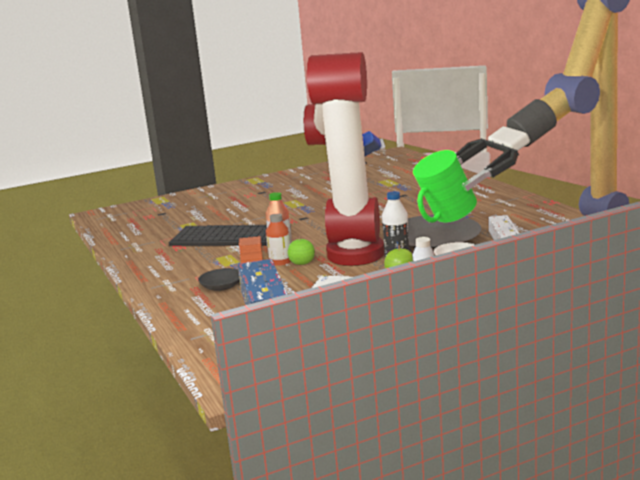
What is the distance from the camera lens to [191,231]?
2320mm

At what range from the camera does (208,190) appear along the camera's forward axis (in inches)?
108.07

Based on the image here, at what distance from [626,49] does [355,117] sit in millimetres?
2957

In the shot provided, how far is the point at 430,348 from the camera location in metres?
1.399

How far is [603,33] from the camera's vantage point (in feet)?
5.649

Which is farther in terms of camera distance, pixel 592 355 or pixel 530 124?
pixel 530 124

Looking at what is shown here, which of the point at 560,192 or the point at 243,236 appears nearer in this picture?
the point at 243,236

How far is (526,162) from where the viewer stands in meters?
5.164

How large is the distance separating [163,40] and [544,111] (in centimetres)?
157.4

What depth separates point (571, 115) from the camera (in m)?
4.782

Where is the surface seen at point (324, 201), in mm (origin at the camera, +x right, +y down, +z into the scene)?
(13, -113, 2527)

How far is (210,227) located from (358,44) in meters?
4.205

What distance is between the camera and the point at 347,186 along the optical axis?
6.467 ft

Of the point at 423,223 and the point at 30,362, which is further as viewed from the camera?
the point at 30,362

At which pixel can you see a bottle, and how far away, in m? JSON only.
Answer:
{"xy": [278, 240], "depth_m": 2.052}

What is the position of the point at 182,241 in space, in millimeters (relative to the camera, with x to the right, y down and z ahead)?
(-360, 4, 2259)

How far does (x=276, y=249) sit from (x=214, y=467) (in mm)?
865

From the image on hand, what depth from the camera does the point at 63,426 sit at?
2.881 metres
